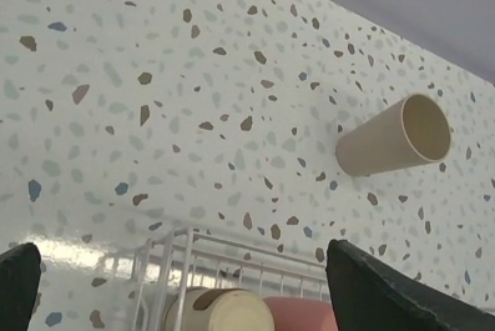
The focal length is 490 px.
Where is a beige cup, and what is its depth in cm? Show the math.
Position in the image: (379, 153)
Opposite edges: (337, 144), (447, 124)
Apparent size = sqrt((447 - 337)**2 + (144 - 124)**2) = 112 px
Actual size ~ 13.9 cm
Depth = focal length * actual size / apparent size = 490 * 13.9 / 112 = 60.8 cm
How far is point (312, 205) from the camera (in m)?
0.63
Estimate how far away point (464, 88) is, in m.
0.86
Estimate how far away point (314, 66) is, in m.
0.70
